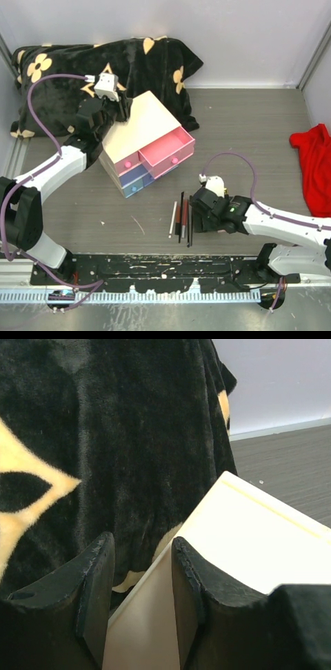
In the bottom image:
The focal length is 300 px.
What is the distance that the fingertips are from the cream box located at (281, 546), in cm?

6.9 centimetres

